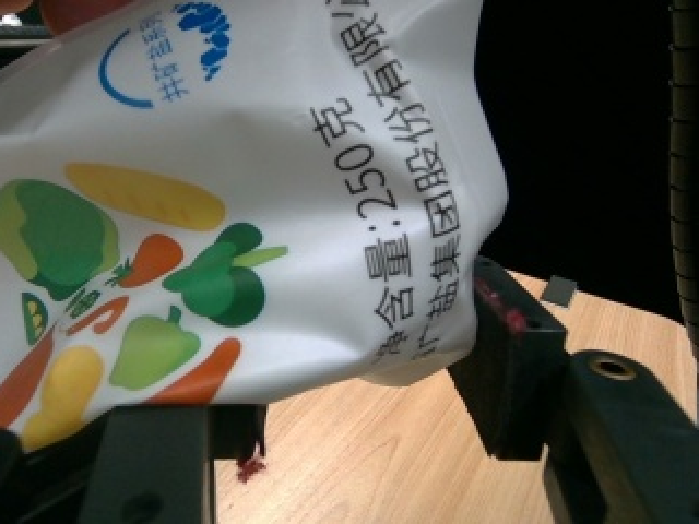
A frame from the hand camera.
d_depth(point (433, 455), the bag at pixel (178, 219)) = 175 millimeters
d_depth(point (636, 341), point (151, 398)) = 282 millimeters
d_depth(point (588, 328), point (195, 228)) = 283 millimeters
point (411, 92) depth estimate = 68 millimeters
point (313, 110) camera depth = 64 millimeters
